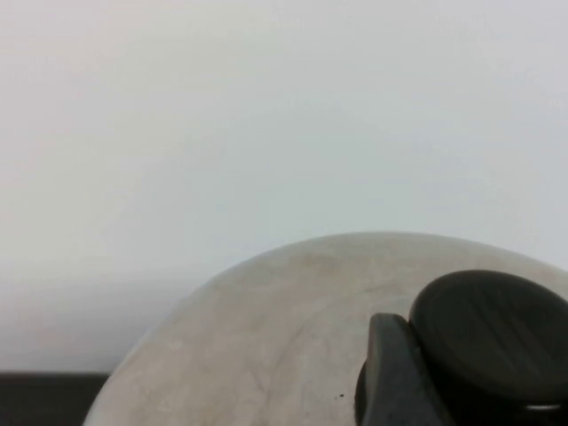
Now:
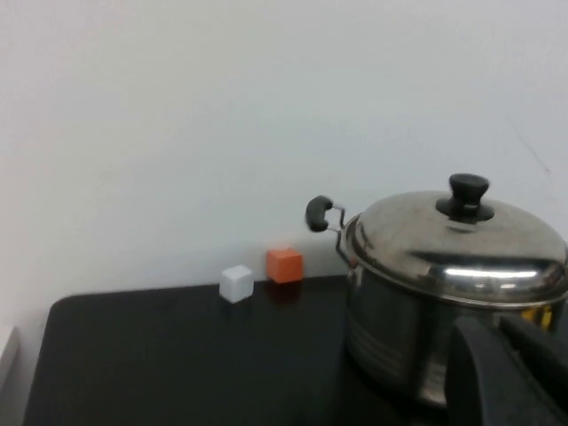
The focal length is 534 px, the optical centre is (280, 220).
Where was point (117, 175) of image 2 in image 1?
[24, 220]
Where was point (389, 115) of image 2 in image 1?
[472, 174]
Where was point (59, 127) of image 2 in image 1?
out of view
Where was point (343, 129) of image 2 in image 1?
[398, 186]
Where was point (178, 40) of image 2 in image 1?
[147, 15]
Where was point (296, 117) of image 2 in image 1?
[330, 162]
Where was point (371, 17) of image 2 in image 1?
[482, 19]
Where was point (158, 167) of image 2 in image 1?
[94, 214]
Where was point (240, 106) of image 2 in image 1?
[242, 137]
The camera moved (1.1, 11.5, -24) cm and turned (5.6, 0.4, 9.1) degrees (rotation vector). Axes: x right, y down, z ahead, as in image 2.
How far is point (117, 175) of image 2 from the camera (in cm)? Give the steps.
Match in image 1: (24, 220)
Lens distortion: small
Corrected for the turn = (24, 220) rotated by (-5.6, -0.4, -9.1) degrees = (25, 314)
Disparity in y = 314 − 175 = 139 px
Pixels from centre = 314 − 220 = 94 px
Depth = (focal length × move down − pixels from centre × move ahead) ÷ disparity = (534 × 11.5 − 94 × (-24)) ÷ 139 = (6141 − (-2256)) ÷ 139 = 8397 ÷ 139 = 60.4 cm
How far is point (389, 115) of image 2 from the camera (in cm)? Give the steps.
Match in image 1: (472, 174)
Lens distortion: small
Corrected for the turn = (472, 174) rotated by (-5.6, -0.4, -9.1) degrees = (461, 197)
Disparity in y = 197 − 115 = 82 px
Pixels from centre = 197 − 220 = -23 px
Depth = (focal length × move down − pixels from centre × move ahead) ÷ disparity = (534 × 11.5 − (-23) × (-24)) ÷ 82 = (6141 − 552) ÷ 82 = 5589 ÷ 82 = 68.2 cm
